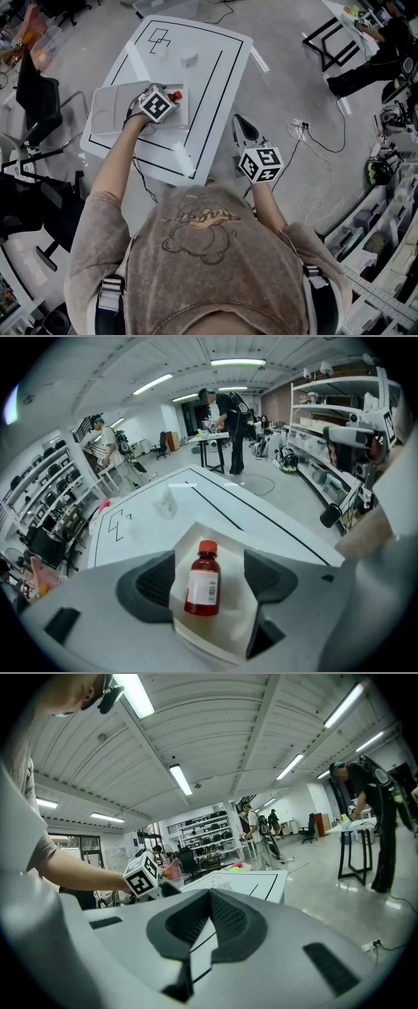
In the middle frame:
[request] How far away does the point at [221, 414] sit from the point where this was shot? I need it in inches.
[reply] approximately 46.2 inches
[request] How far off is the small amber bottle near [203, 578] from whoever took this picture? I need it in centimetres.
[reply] approximately 10.4 centimetres
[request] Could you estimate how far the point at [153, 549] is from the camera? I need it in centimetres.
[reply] approximately 20.4 centimetres
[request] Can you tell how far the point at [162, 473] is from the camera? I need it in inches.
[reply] approximately 99.9 inches
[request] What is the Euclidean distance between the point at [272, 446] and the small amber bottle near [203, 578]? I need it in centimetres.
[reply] approximately 343.7 centimetres
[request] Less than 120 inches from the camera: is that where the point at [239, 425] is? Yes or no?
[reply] yes
